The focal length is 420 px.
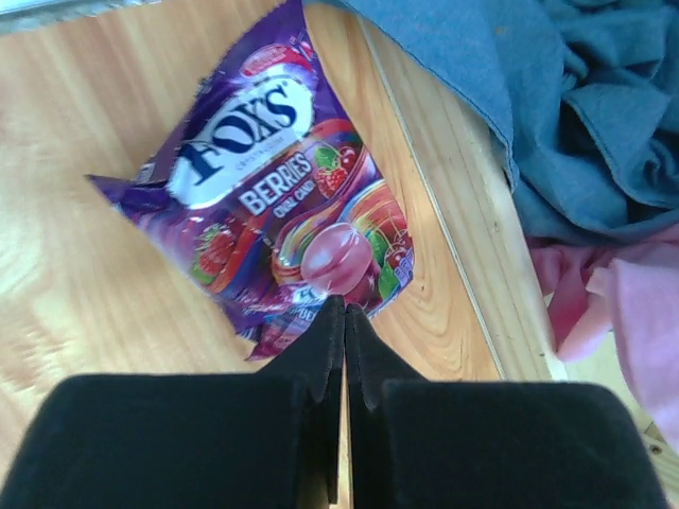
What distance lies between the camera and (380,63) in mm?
239

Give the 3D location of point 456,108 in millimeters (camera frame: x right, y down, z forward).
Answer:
(57, -77, 213)

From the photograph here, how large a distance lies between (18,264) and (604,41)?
328mm

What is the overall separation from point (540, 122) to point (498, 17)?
62 mm

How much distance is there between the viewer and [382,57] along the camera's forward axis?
23.4 centimetres

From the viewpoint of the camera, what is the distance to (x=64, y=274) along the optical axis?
0.18 metres

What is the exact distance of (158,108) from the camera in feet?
0.62

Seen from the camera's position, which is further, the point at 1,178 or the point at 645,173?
the point at 645,173

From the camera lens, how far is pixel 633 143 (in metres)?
0.23

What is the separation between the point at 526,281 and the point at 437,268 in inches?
2.33

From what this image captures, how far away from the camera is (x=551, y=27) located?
226 millimetres

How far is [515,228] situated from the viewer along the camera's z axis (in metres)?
0.24

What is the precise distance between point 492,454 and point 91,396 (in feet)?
0.10

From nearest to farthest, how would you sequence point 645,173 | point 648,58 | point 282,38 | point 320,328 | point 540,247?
point 320,328 < point 282,38 < point 648,58 < point 645,173 < point 540,247

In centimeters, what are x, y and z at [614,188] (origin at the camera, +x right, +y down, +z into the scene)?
(16.3, -4.3, 24.9)

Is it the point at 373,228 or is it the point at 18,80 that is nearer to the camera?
the point at 18,80

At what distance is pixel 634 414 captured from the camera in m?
0.46

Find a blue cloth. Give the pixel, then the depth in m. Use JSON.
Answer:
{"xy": [594, 118], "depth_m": 0.231}
